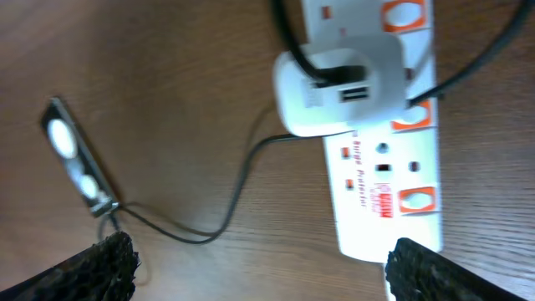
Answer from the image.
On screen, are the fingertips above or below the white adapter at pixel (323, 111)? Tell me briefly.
In the picture, the fingertips are below the white adapter at pixel (323, 111).
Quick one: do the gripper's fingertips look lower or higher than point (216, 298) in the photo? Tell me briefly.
In the photo, the gripper's fingertips appear higher than point (216, 298).
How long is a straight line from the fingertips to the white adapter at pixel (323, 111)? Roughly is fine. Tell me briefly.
Close to 8 cm.
